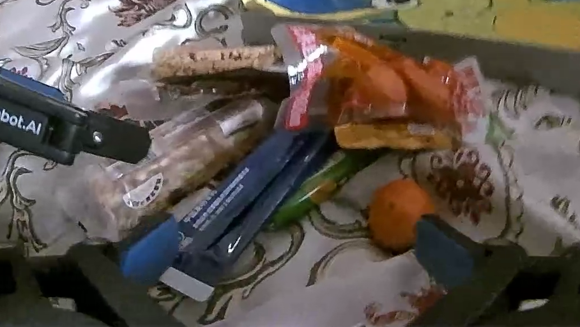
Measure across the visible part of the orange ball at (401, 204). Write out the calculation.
Physical size ≈ 3.5 cm
Endpoints: (378, 245), (415, 182)
Size in the image = sqrt((415 - 378)^2 + (245 - 182)^2) = 73 px
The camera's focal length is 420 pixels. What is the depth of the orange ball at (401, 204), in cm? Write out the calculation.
Distance from the camera = focal length * physical size / size in the image = 420 * 3.5 / 73 = 20.1 cm
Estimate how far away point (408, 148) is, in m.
0.210
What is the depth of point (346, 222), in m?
0.211
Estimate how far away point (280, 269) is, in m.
0.187
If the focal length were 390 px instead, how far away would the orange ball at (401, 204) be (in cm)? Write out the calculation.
Distance from the camera = focal length * physical size / size in the image = 390 * 3.5 / 73 = 18.7 cm
